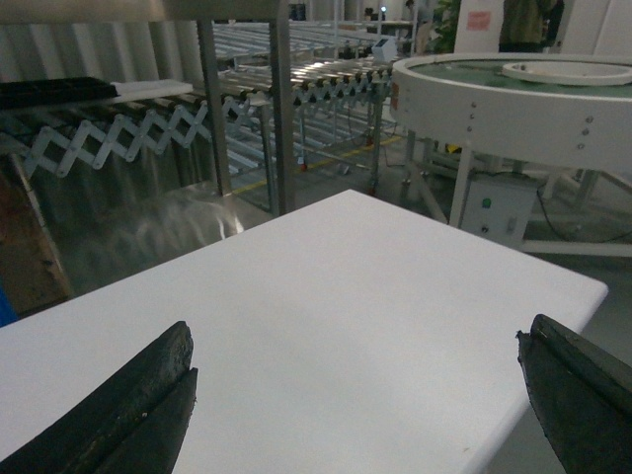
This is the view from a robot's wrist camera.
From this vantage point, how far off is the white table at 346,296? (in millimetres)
537 millimetres
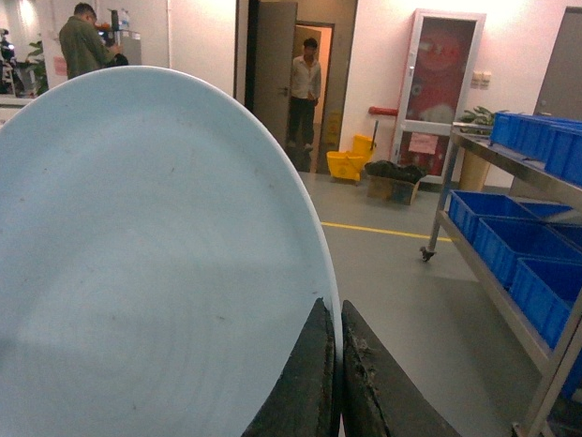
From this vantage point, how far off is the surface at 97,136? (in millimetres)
147 millimetres
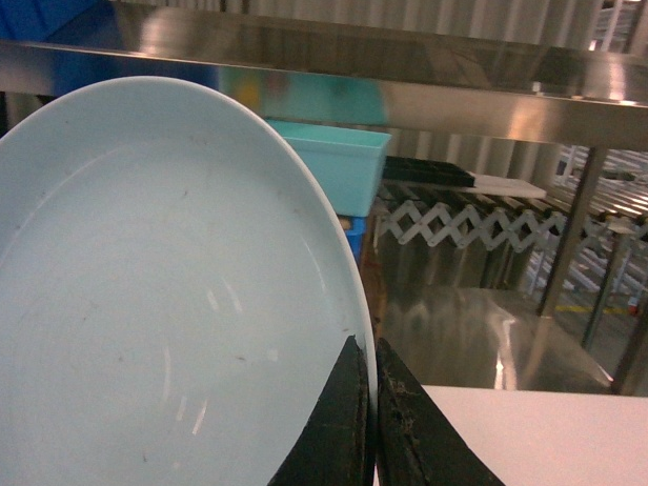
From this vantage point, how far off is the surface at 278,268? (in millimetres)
113 millimetres
